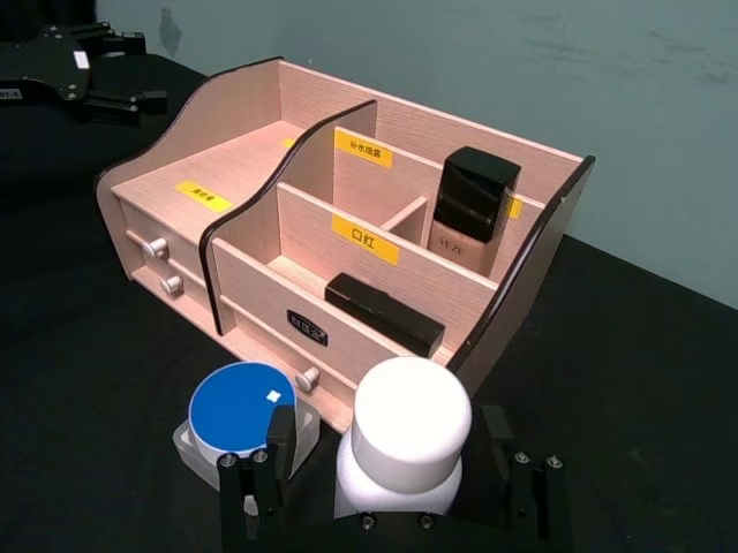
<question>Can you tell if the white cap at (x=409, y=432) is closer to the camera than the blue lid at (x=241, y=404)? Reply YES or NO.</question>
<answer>YES</answer>
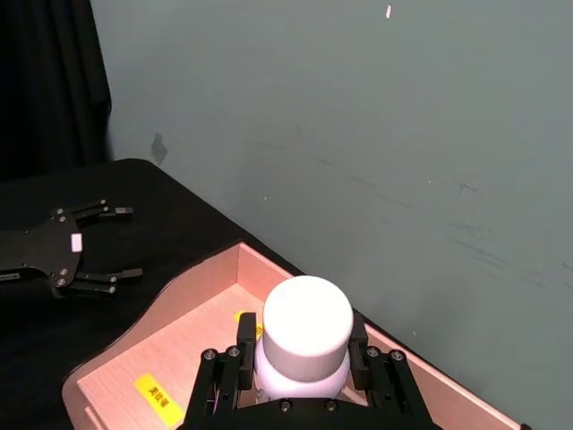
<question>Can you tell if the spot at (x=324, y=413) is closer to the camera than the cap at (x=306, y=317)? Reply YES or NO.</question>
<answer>YES</answer>
